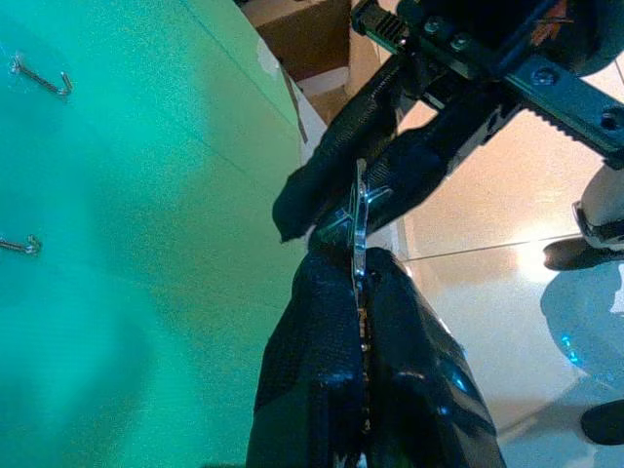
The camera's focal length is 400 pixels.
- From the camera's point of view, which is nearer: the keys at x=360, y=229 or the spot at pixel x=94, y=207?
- the keys at x=360, y=229
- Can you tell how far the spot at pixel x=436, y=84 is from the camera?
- 14 cm
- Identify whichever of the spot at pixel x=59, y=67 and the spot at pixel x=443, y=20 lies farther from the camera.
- the spot at pixel x=59, y=67
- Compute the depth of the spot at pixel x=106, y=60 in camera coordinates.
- 26 cm
